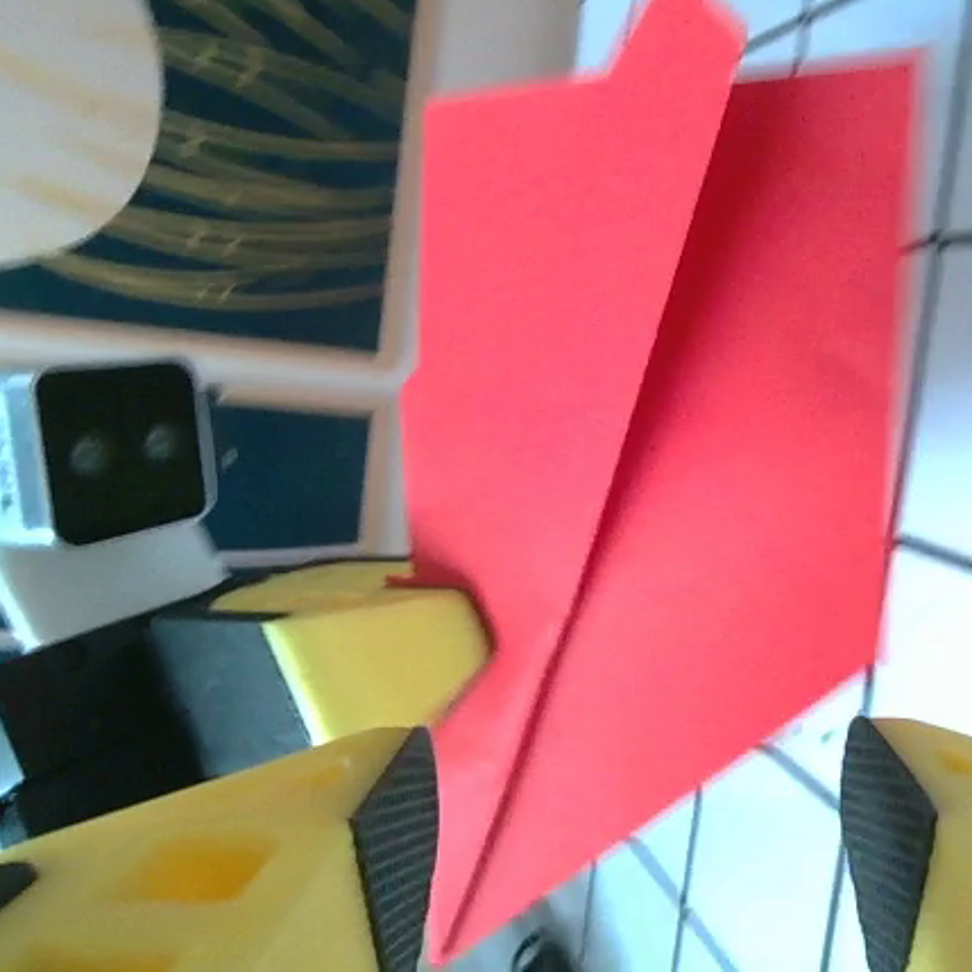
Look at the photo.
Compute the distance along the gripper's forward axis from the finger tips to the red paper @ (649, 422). 7.2 centimetres.
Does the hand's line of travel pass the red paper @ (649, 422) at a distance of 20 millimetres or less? Yep.
